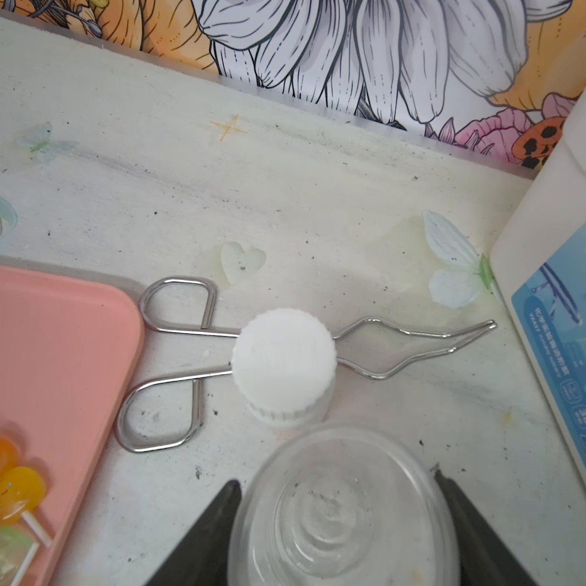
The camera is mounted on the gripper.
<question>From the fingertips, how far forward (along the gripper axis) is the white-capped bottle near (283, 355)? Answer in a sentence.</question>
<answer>Projected onto the approach axis, the distance from the fingertips to the white-capped bottle near (283, 355) comes to 4.5 centimetres.</answer>
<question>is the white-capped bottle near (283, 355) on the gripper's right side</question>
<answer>no</answer>
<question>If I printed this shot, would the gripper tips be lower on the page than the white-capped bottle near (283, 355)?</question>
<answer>Yes.</answer>
